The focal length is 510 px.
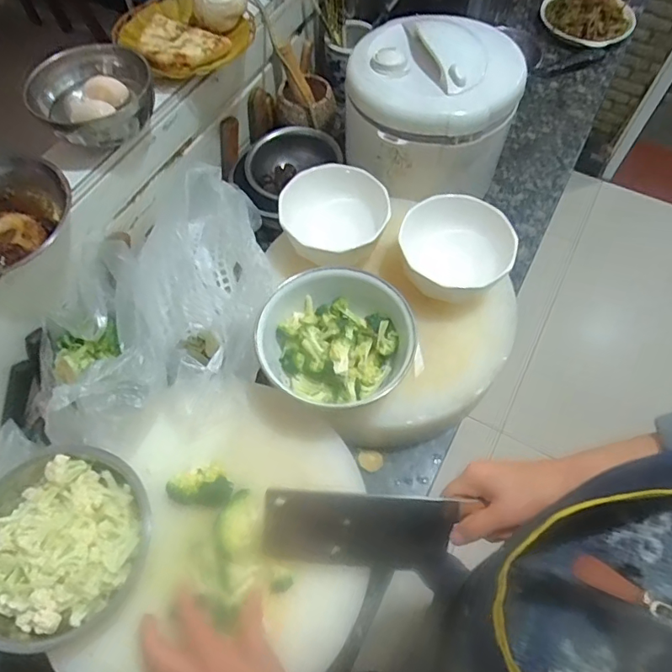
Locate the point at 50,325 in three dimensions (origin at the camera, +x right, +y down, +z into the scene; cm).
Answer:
(-37.3, -1.4, 66.1)

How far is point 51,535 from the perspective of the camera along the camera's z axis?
0.496m

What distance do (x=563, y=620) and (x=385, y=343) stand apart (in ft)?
1.332

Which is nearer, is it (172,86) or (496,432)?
(172,86)

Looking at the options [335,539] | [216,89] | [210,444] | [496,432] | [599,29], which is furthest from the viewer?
[496,432]

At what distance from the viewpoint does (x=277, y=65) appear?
913 mm

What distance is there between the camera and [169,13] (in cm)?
78.8

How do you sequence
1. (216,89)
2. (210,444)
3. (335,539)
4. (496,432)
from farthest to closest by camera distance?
(496,432), (216,89), (210,444), (335,539)

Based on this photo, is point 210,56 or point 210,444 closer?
point 210,444

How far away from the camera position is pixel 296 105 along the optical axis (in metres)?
0.886

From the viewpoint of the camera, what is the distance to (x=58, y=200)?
624 millimetres

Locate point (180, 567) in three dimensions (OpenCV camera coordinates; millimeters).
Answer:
(-167, 249, 545)

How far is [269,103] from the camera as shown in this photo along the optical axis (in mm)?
914

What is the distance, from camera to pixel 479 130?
2.296ft

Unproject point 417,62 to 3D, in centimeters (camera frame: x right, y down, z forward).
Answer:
(11.6, -39.1, 72.4)

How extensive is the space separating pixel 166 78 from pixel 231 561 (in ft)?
2.059

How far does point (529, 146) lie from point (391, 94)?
427 millimetres

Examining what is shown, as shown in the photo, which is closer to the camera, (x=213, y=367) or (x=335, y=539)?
(x=335, y=539)

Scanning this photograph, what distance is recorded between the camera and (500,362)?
668mm

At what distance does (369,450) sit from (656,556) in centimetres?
47.2

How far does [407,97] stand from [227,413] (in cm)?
49.0

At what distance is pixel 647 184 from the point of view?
78.99 inches

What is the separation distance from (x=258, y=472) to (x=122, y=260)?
0.321m
